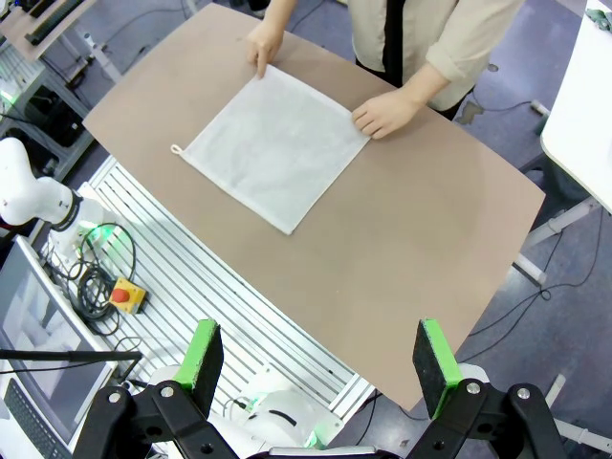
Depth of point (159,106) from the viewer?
That's 867 millimeters.

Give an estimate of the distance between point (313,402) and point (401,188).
Estimated: 532 millimeters.

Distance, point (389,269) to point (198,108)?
631 millimeters or so.

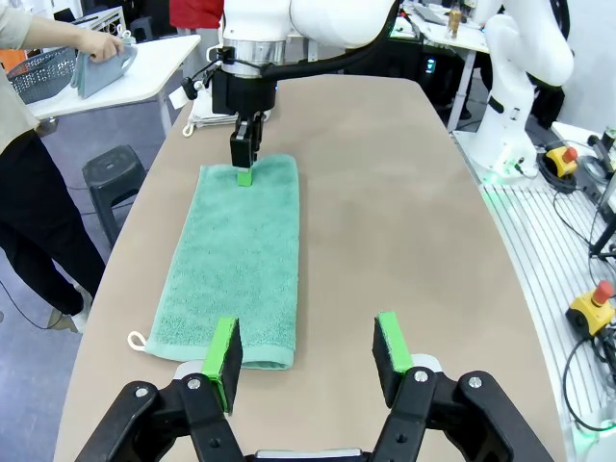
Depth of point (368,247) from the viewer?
That's 480 millimeters.

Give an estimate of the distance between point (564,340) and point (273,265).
Estimated: 562 millimeters.

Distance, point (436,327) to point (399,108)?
551 millimeters or so.

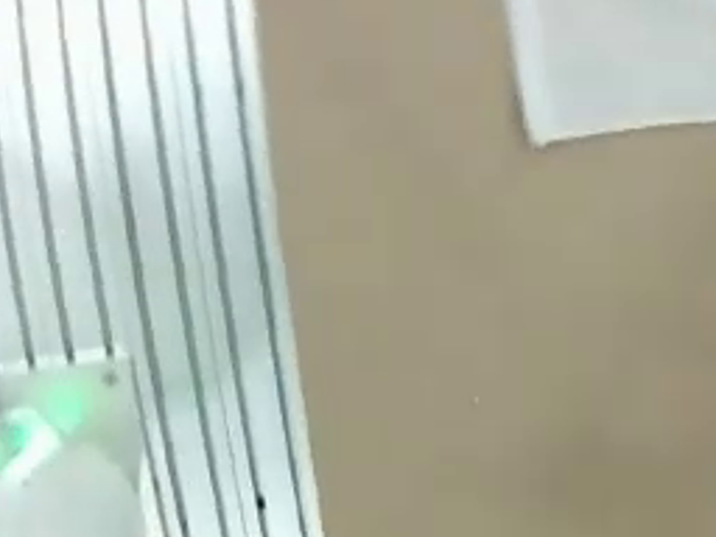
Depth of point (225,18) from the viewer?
That's 701 millimeters.

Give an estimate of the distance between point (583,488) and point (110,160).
Estimated: 394 millimeters.

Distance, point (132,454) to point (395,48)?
354 millimeters or so.

